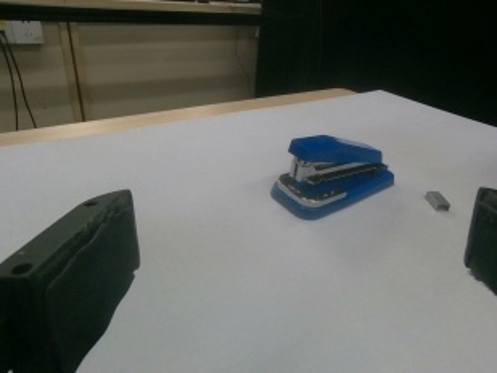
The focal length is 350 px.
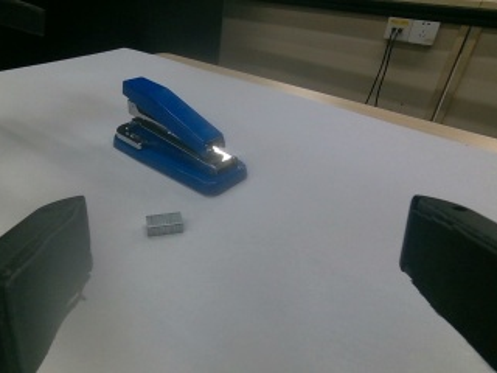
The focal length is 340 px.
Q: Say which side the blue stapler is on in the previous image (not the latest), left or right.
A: Right.
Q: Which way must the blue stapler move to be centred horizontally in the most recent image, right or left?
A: Right.
